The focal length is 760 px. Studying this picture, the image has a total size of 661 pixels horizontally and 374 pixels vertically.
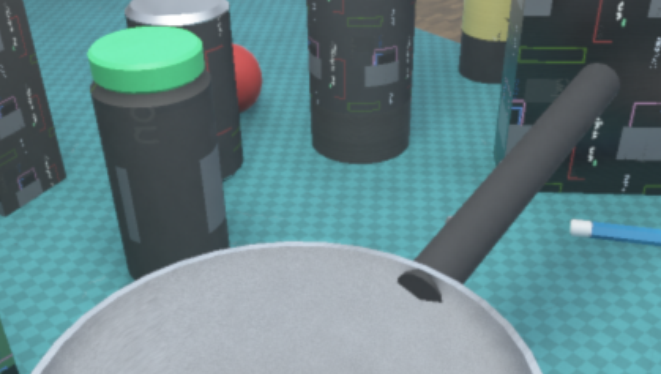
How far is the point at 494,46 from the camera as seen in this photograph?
26.20 inches

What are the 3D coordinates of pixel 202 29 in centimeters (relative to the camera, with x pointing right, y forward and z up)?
(-7.9, 48.1, 9.7)

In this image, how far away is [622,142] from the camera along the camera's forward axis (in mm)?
500

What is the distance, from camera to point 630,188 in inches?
20.37

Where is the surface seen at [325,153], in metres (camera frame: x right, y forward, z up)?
(-0.003, 0.571, 0.024)

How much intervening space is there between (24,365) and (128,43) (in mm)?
172

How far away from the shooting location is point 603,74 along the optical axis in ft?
1.265

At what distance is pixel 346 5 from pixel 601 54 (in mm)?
163

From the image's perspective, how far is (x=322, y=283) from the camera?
32.0 centimetres

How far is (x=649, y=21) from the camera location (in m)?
0.459

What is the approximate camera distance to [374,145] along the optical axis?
1.827ft

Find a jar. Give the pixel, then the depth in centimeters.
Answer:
(160, 145), 38.4 centimeters

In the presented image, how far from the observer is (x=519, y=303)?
0.424 meters
